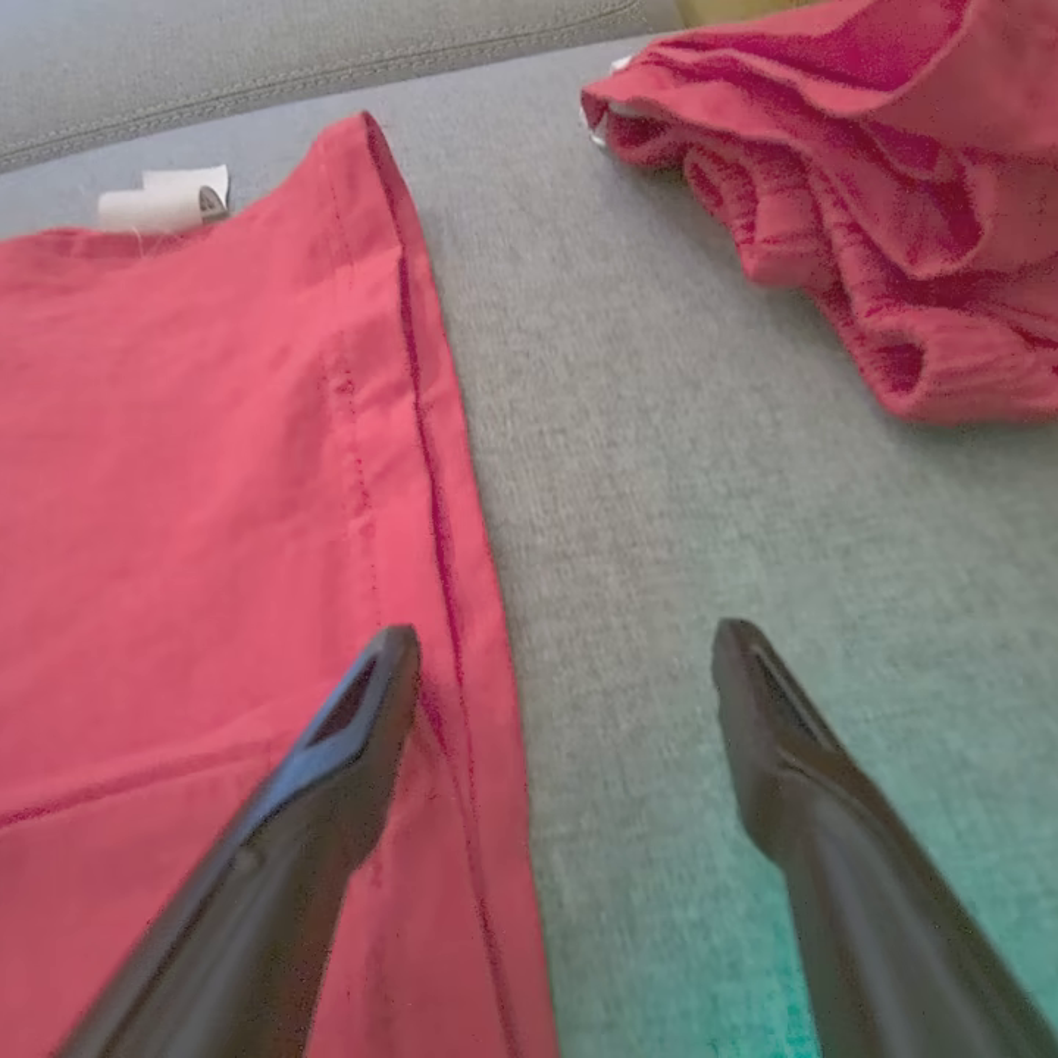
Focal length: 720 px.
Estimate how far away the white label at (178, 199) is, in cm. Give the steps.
True span ≈ 3.2 cm
Endpoints: (98, 206), (226, 195)
Span in pixels = √((226 − 98)² + (206 − 195)²) = 128 px
Distance from the camera = focal length × true span ÷ span in pixels = 720 × 3.2 ÷ 128 = 18.0 cm
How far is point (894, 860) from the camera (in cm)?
6.7
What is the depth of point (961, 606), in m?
0.112
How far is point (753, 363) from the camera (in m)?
0.145
